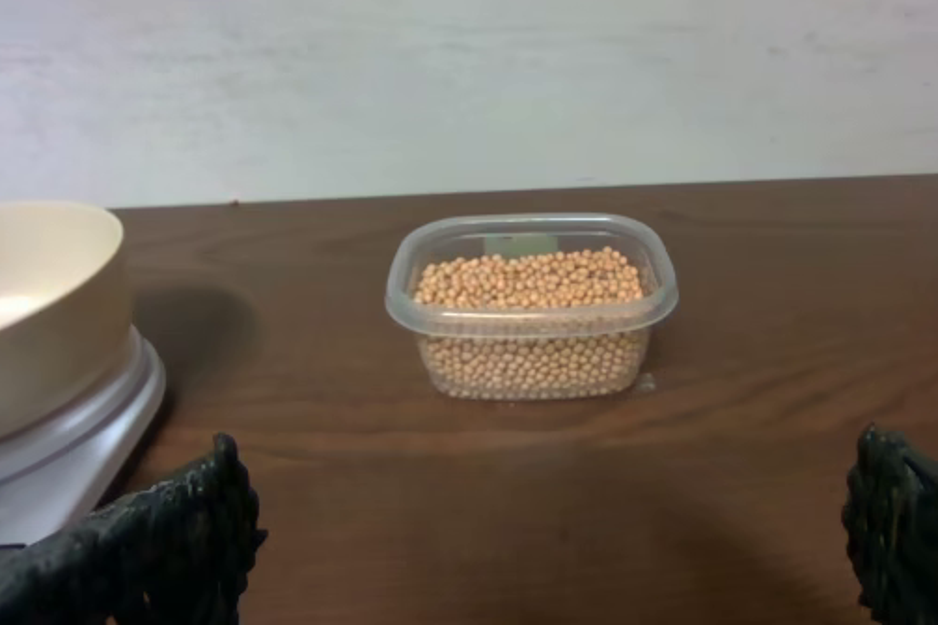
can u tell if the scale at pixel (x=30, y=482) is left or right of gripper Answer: Left
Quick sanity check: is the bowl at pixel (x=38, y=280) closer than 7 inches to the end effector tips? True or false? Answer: False
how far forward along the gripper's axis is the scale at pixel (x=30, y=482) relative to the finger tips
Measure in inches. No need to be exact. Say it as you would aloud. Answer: Six inches
